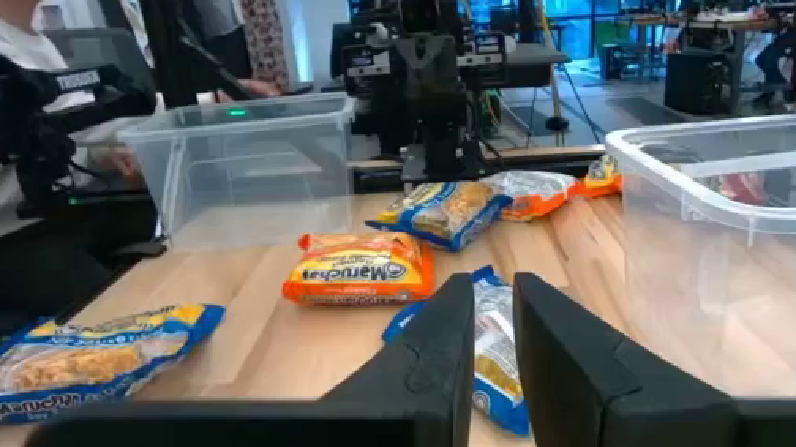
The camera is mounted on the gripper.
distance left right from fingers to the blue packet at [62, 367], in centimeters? 28.0 to the left
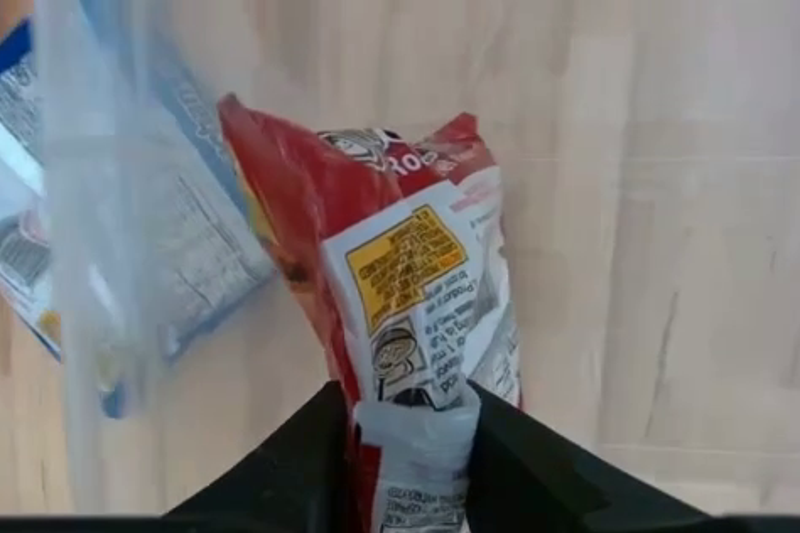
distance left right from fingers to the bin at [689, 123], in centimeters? 11.1 to the right
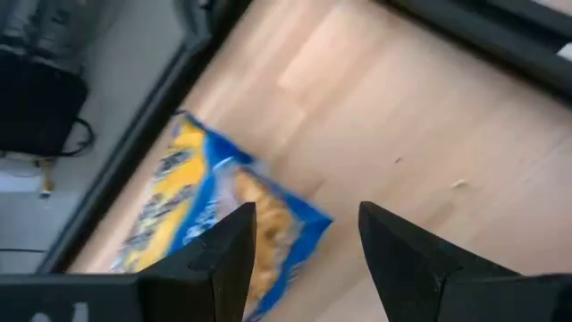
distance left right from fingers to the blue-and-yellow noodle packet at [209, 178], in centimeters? 5.0 to the left
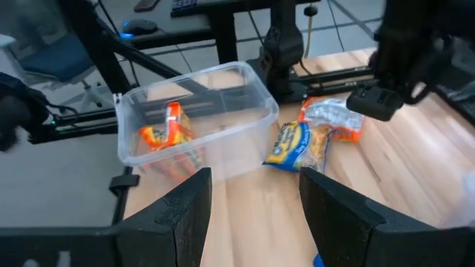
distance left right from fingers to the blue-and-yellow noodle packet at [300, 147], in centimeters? 11.1 to the right
